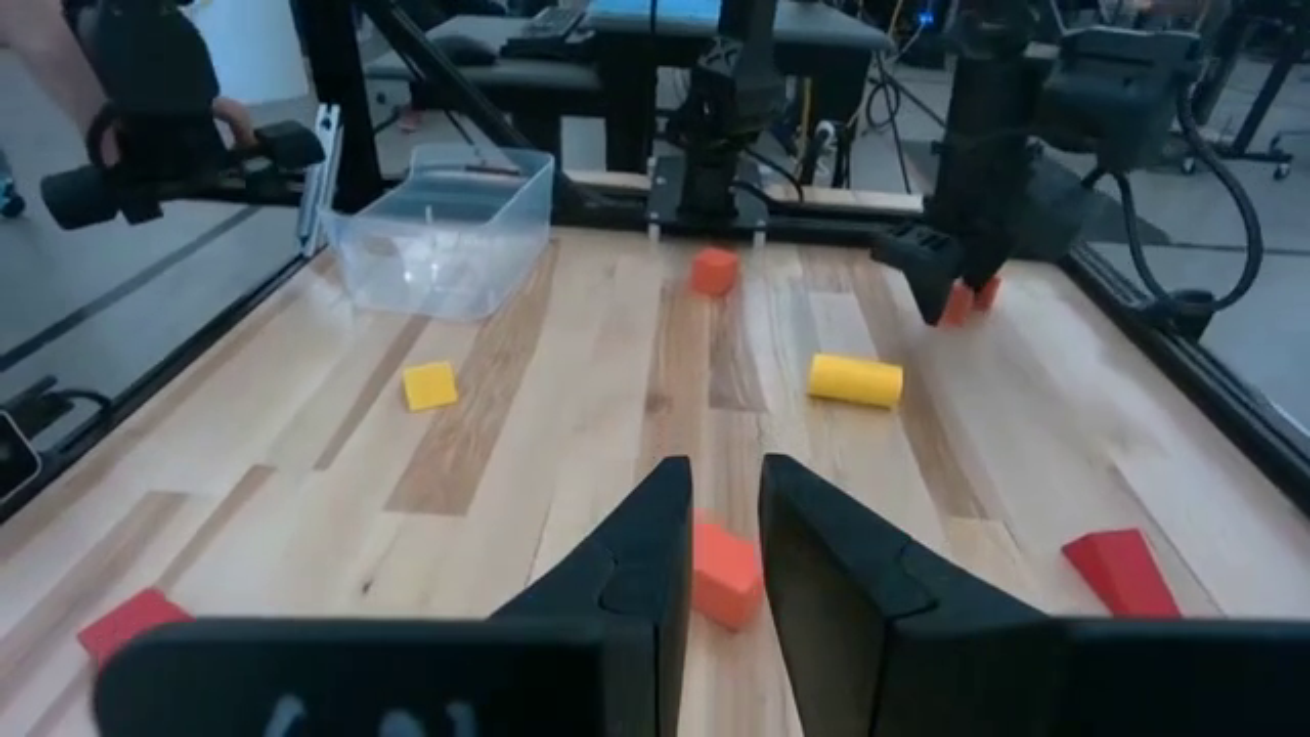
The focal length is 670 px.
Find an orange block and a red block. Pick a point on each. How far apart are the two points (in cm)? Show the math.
Orange block: pixel (725, 559), depth ≈ 31.0 cm
Red block: pixel (1108, 553), depth ≈ 33.7 cm
Gap across the image ≈ 19.9 cm
Depth gap = 33.7 - 31.0 = 2.7 cm
Total distance = √(gap across the image² + depth gap²) = √(19.9² + 2.7²) = 20.1 cm
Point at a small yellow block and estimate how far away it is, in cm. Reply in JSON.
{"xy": [430, 379], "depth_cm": 44.3}
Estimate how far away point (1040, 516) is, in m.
0.382
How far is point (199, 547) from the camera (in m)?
0.334
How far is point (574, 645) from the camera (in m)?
0.035
